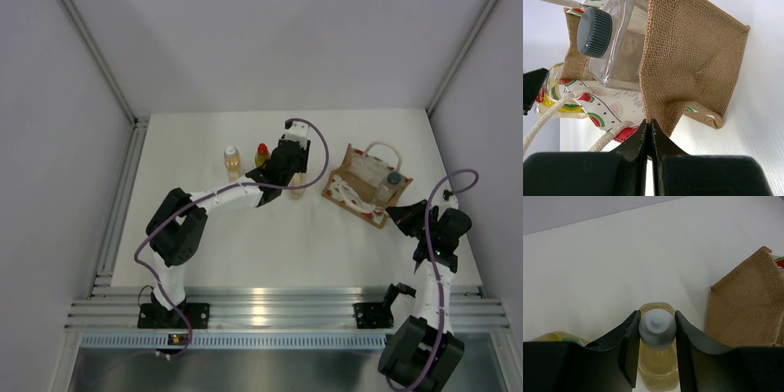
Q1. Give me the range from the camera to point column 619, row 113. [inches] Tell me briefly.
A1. 7.9 in, roughly.

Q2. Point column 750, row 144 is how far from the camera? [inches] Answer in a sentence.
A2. The camera is 7.5 in from point column 750, row 144.

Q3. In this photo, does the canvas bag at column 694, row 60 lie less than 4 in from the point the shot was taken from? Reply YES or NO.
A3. NO.

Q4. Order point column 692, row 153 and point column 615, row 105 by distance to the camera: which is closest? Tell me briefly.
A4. Looks like point column 615, row 105.

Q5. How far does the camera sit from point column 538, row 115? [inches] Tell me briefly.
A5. Roughly 18.9 in from the viewpoint.

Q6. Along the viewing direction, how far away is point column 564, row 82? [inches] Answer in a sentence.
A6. The depth is 9.8 in.

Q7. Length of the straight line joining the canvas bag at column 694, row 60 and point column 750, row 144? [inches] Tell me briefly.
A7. Around 4.8 in.

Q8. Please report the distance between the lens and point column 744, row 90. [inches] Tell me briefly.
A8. Roughly 7.8 in from the viewpoint.

